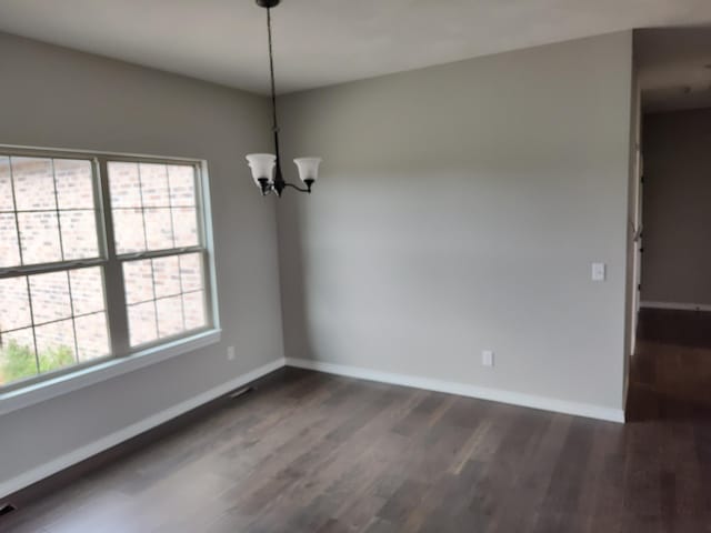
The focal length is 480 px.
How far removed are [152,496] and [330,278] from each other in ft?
7.96

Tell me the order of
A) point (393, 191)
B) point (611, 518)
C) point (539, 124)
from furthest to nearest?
point (393, 191) > point (539, 124) > point (611, 518)

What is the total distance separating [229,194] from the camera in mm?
4301

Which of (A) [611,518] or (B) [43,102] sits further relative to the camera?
(B) [43,102]

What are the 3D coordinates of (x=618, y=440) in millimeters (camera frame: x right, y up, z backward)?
(1763, -1166, -3207)

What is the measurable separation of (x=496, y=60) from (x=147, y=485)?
3.79 metres

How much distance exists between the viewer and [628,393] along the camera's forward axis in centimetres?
396

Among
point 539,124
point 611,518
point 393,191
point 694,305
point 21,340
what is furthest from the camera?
point 694,305

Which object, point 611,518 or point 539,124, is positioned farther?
point 539,124

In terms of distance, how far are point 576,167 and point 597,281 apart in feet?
2.75

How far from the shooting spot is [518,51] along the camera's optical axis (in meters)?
3.54

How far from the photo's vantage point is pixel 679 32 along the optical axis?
3.24 metres

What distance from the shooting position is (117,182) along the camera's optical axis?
349 centimetres

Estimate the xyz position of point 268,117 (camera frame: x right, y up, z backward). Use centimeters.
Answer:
(-85, 146, -467)

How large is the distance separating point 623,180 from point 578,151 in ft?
1.20

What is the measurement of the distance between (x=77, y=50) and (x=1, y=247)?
1.36 m

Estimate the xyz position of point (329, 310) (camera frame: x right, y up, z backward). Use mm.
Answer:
(-257, -432, -4703)

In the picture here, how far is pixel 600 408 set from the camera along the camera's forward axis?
3525 millimetres

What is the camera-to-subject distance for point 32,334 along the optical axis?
3008 millimetres

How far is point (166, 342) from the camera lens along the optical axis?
3854 mm

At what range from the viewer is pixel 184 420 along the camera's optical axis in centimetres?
380

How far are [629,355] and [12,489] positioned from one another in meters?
4.74

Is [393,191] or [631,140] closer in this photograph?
[631,140]
